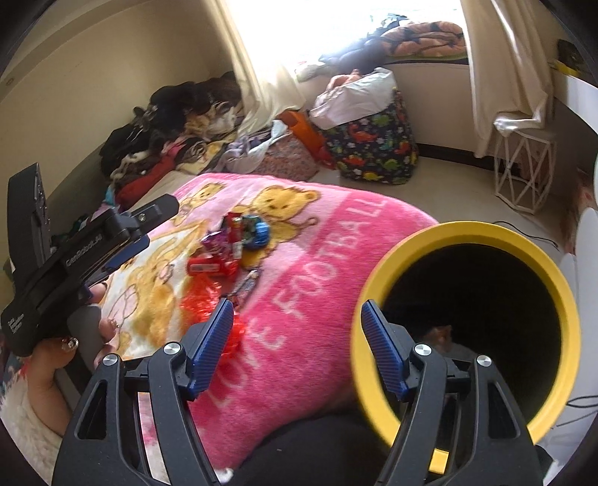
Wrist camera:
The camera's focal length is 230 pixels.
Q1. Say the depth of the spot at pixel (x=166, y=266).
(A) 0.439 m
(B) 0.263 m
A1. A

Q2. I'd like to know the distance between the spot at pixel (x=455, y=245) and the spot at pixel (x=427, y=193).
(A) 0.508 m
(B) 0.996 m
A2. B

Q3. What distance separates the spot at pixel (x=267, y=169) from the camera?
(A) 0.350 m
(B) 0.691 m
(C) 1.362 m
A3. C

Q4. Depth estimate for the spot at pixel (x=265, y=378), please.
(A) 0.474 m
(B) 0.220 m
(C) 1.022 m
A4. B

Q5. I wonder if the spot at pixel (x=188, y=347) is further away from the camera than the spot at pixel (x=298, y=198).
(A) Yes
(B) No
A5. B

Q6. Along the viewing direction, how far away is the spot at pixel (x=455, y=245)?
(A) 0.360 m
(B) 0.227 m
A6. B

